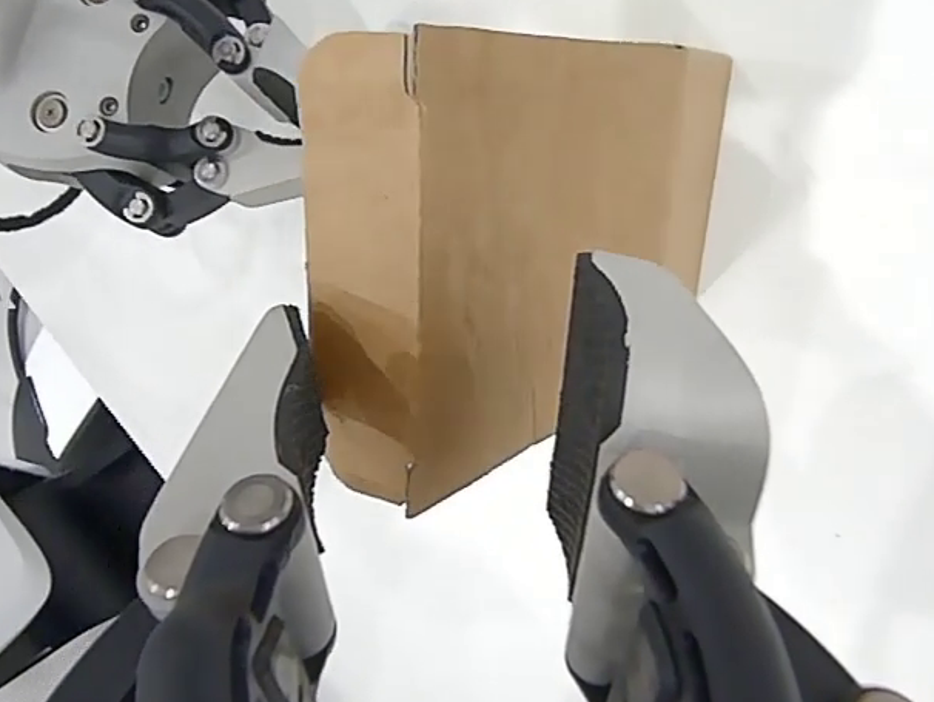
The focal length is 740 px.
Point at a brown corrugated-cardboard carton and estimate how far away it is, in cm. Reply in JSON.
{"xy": [467, 162], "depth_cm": 12.3}
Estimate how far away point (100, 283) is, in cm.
37.3
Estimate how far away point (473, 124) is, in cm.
12.2
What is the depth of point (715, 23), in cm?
22.5
